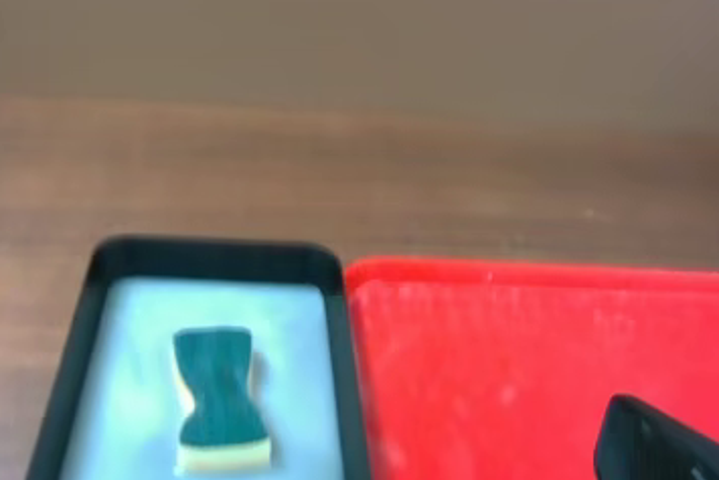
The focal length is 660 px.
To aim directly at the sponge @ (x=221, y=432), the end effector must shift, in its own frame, down.
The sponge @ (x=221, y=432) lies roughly 12.2 in from the fingertips.
